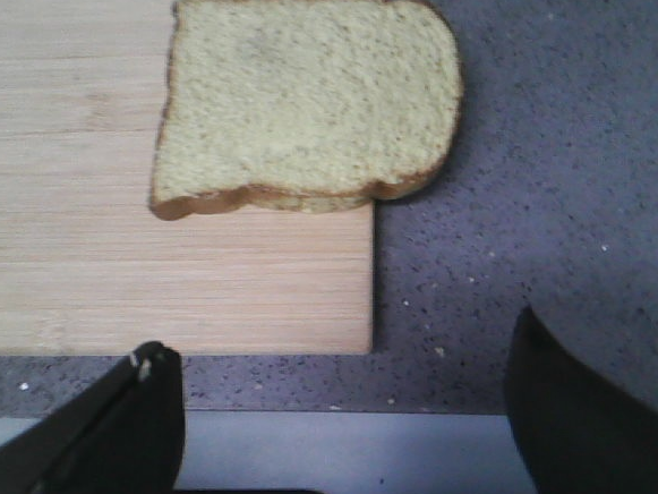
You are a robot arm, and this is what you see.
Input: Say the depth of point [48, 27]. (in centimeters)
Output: 30.5 centimeters
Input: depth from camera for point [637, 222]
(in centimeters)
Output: 26.1 centimeters
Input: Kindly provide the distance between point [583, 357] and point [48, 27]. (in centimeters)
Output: 31.9 centimeters
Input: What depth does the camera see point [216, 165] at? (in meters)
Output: 0.251 meters
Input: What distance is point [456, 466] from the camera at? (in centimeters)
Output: 23.8 centimeters
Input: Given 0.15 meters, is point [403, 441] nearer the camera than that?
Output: no
